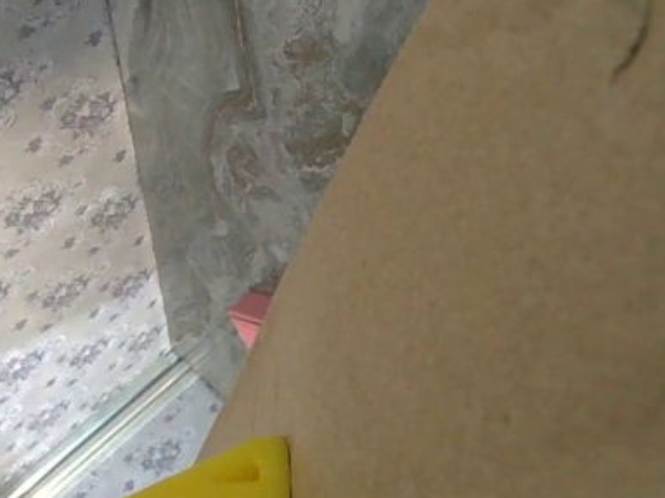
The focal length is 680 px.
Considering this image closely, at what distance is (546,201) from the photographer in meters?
0.071

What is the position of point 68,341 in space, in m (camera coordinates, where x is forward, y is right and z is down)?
(0.646, -0.257, 0.090)

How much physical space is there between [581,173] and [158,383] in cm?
80.9

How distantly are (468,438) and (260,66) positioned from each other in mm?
320

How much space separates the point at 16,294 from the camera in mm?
543

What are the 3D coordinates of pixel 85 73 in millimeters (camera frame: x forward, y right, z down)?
(459, -174, -124)

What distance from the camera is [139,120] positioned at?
0.510 m

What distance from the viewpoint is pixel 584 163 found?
6.7 cm

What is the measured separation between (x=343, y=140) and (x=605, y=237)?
0.975 feet

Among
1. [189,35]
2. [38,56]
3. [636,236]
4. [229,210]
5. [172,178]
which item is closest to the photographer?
[636,236]

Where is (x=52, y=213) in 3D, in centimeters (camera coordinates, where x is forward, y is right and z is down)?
(52.1, -22.2, -2.8)

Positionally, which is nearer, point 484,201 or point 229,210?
point 484,201

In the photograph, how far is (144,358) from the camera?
79.3 cm

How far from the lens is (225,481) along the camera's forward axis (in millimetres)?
78

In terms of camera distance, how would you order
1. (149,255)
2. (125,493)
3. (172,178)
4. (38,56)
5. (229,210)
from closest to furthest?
(38,56), (229,210), (172,178), (149,255), (125,493)

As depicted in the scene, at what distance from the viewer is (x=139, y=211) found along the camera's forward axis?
608 mm

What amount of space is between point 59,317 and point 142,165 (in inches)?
6.70

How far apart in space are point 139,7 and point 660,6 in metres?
0.401

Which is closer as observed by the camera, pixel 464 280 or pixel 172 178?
pixel 464 280

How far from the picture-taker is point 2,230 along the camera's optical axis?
487mm

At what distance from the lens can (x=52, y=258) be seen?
1.813 ft

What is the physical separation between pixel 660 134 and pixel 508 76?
0.022m

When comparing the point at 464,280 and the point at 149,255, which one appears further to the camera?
the point at 149,255
